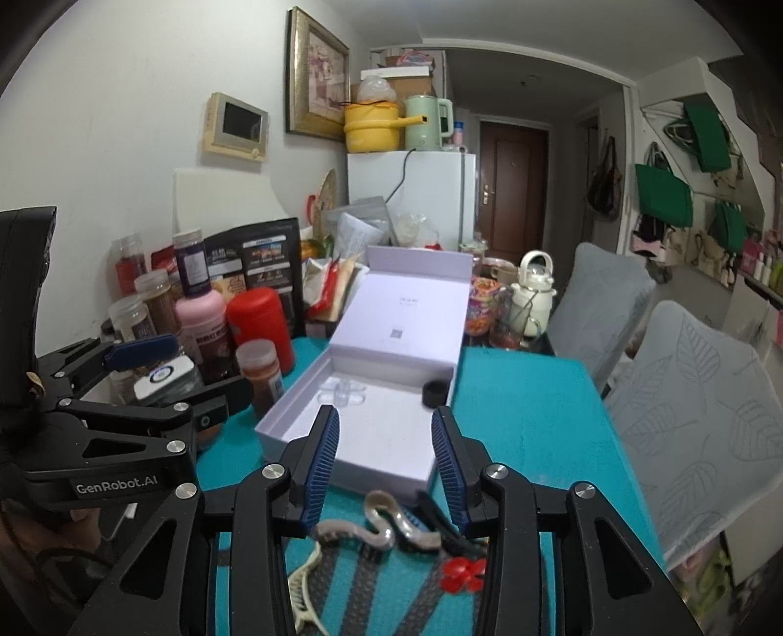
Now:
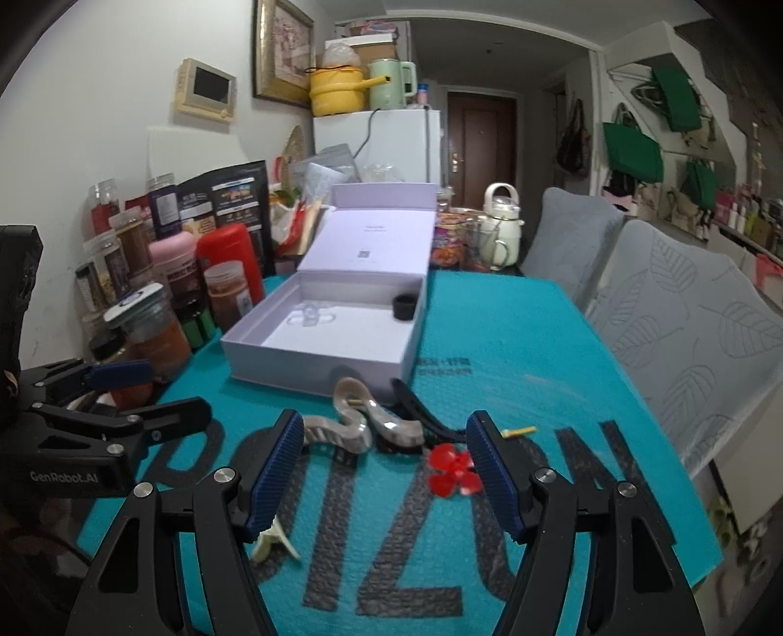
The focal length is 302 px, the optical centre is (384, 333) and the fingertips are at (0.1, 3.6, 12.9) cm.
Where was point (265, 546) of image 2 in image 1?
[301, 624]
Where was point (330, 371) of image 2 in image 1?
[360, 472]
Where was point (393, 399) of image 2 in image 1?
[416, 502]
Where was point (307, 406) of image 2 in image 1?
[339, 503]
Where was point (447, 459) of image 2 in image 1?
[459, 571]
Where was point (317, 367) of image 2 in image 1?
[349, 471]
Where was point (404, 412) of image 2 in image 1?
[426, 519]
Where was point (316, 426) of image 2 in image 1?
[347, 531]
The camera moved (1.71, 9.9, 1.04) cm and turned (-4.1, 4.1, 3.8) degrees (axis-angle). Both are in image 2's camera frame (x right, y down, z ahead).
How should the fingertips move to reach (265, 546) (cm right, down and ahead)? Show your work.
Same point in image 1: (301, 624)
Lens distortion: too large to triangulate
Estimated depth ≈ 17.6 cm
Right of the camera ≈ -9.2 cm
Down from the camera ≈ 16.3 cm
Offset = (right, down, depth) - fingertips = (-9.2, 16.3, 17.6) - (0.1, 3.6, 12.9) = (-9.3, 12.7, 4.7) cm
Would closing now pinch that exact spot? no
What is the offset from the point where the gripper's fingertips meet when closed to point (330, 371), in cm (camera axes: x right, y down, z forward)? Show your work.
Same point in image 1: (360, 472)
Lens distortion: too large to triangulate
Estimated depth ≈ 30.6 cm
Right of the camera = (x - centre x) * depth / focal length = (330 - 384) * 30.6 / 302 = -5.5 cm
Down from the camera = (y - centre y) * depth / focal length = (371 - 333) * 30.6 / 302 = 3.9 cm
Offset = (right, down, depth) - fingertips = (-5.5, 3.9, 30.6) - (0.1, 3.6, 12.9) = (-5.6, 0.3, 17.7) cm
Would closing now pinch that exact spot? no
